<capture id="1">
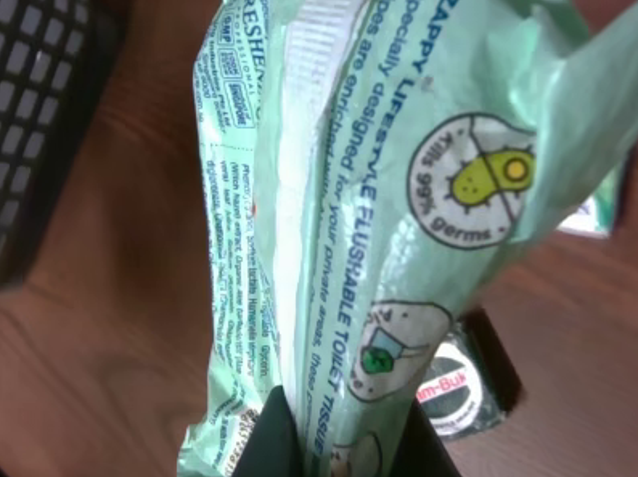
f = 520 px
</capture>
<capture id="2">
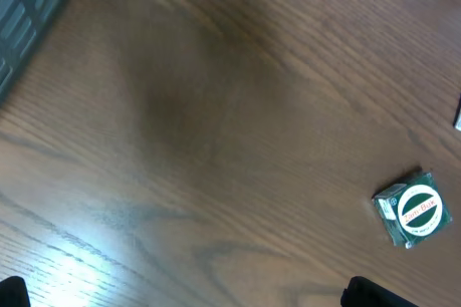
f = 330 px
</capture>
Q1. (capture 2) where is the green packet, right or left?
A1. right

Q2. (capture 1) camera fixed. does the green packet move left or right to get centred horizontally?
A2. left

